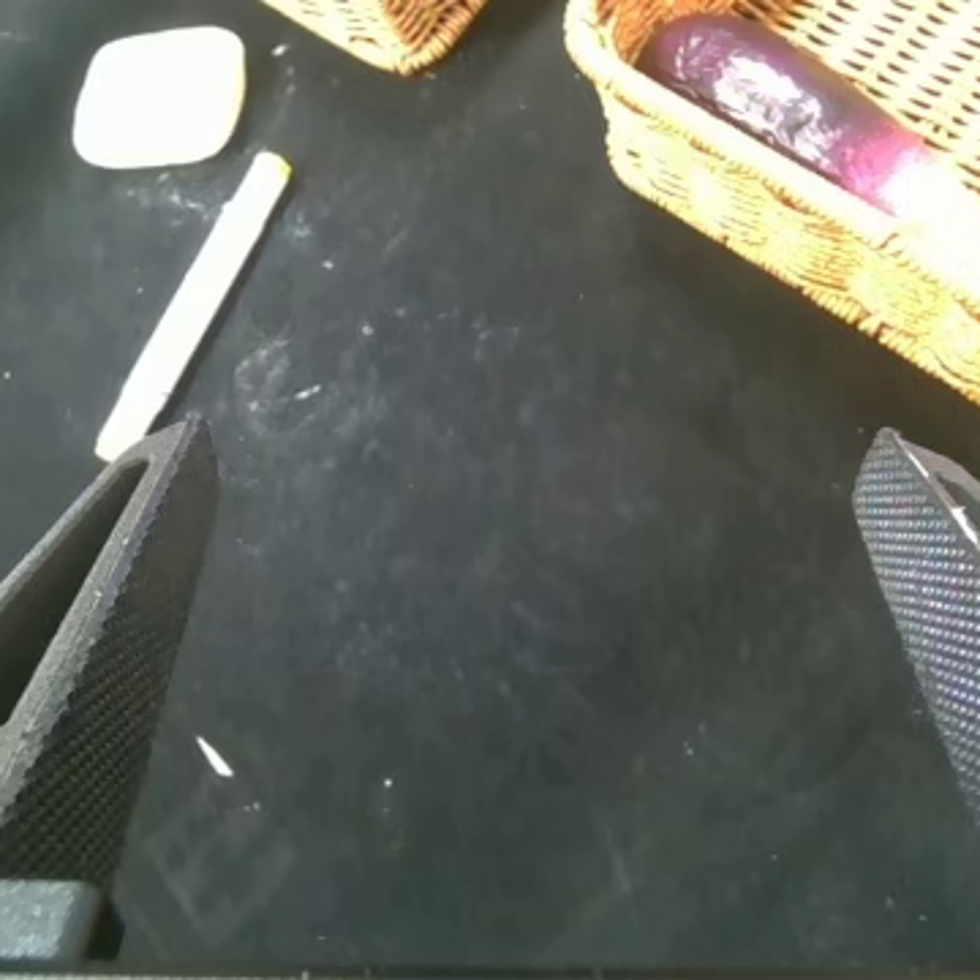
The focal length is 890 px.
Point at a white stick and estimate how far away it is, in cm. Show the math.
Pixel: (213, 273)
Edge pixels: (108, 459), (279, 155)
Size in the image = √((279 − 108)² + (459 − 155)²) = 349 px
Physical size ≈ 15.7 cm
Distance = focal length × physical size / size in the image = 890 × 15.7 / 349 = 40.0 cm
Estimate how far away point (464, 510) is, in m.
0.331
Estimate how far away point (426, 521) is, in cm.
33.5
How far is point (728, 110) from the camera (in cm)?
28.0
